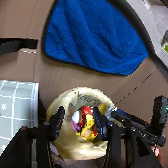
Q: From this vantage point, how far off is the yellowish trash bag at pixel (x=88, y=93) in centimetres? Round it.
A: 27 cm
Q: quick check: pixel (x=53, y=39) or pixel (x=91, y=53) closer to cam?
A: pixel (x=53, y=39)
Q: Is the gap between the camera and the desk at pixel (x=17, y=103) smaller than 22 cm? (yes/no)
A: yes
